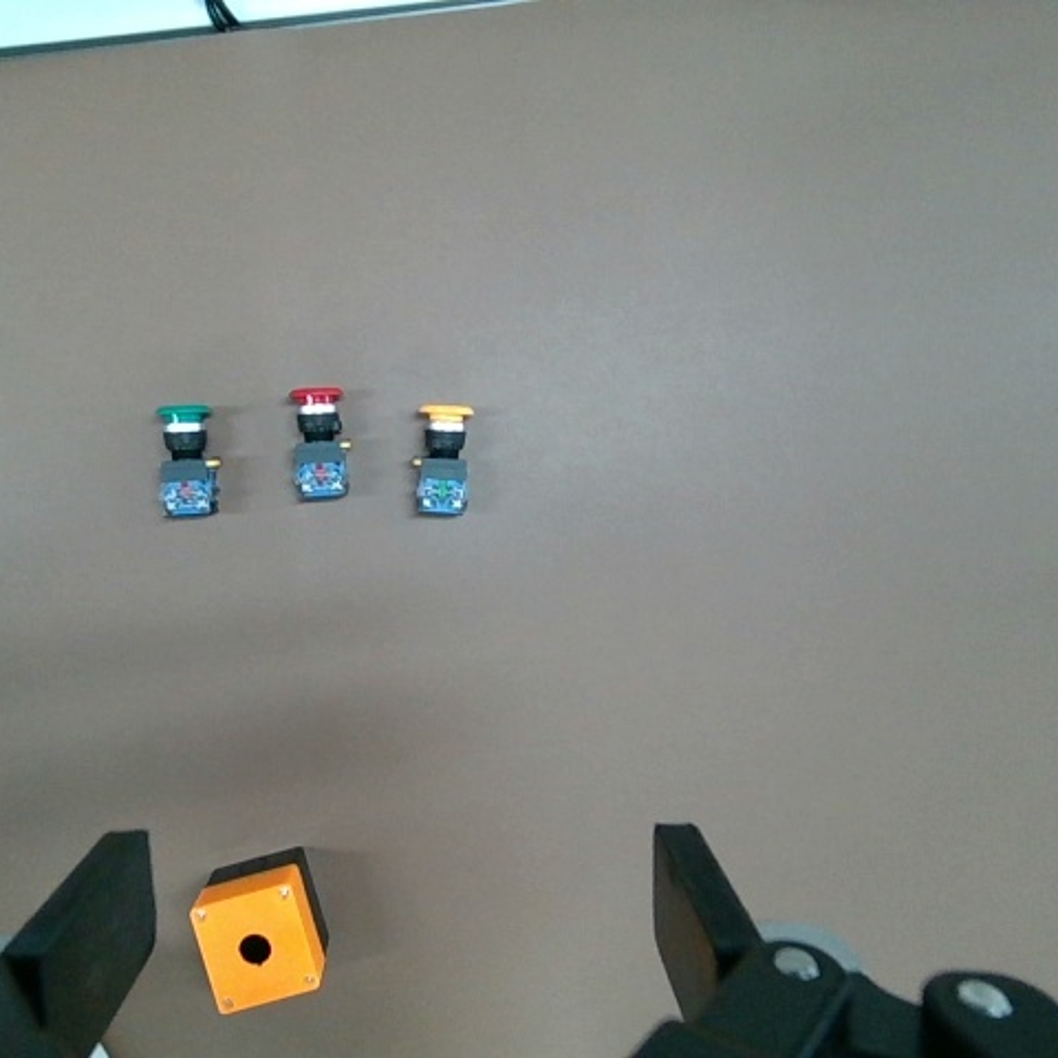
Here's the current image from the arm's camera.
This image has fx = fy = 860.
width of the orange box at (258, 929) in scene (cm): 8.4
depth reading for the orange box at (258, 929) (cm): 58.2
